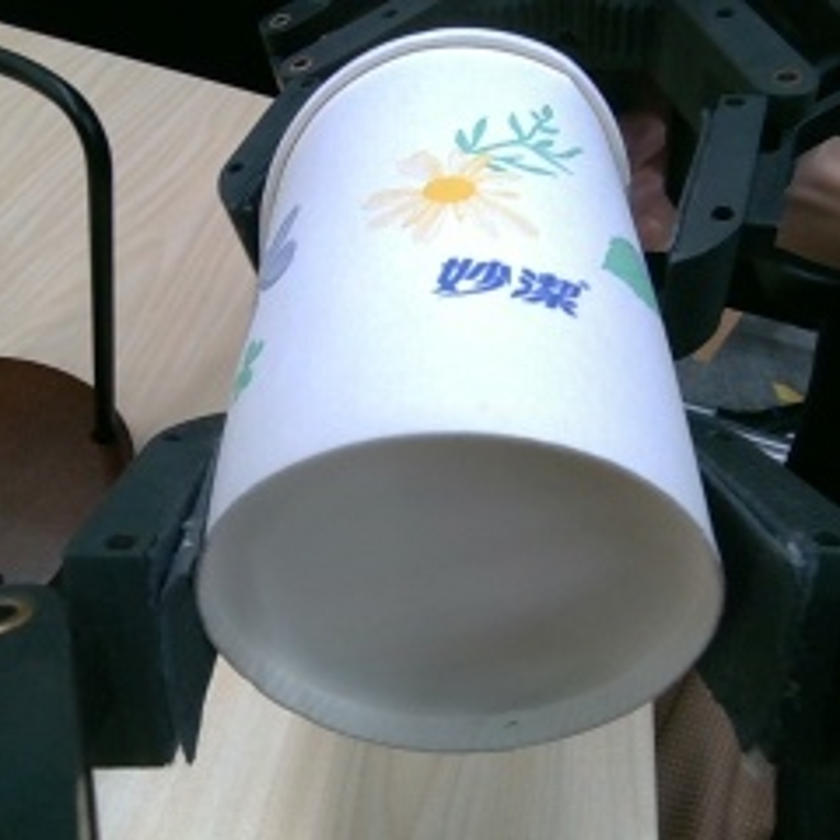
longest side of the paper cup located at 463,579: 0.09 meters
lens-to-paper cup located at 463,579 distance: 0.07 meters
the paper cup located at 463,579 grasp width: 0.04 meters
